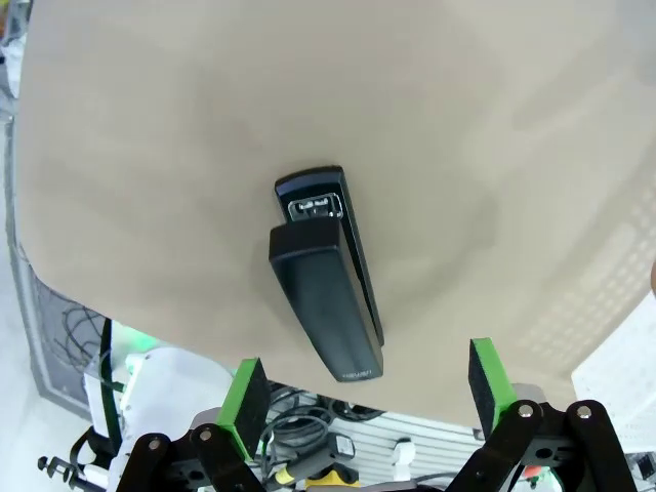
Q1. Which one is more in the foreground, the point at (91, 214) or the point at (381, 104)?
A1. The point at (381, 104).

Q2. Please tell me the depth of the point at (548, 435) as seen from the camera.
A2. Approx. 7.9 centimeters.

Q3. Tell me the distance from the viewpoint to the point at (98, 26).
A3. Approx. 12.8 centimeters.

